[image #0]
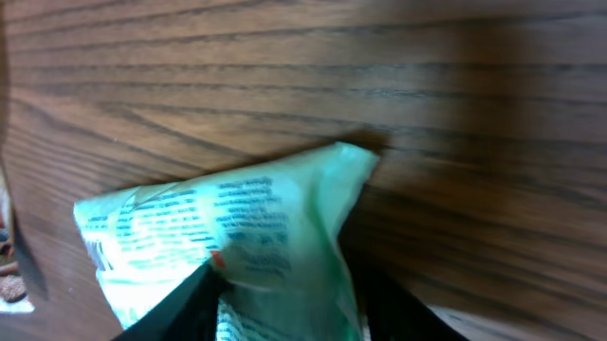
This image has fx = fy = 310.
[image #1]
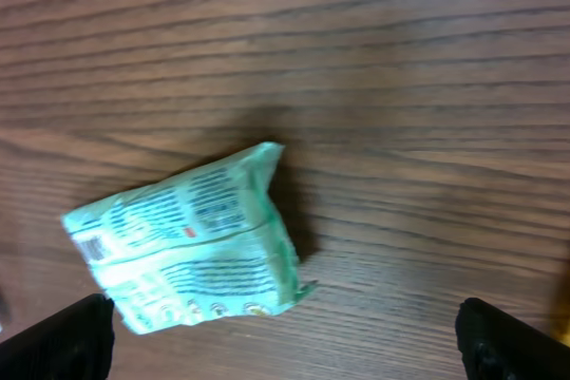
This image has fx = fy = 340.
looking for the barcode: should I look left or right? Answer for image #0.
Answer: left
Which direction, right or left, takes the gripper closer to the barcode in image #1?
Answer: left
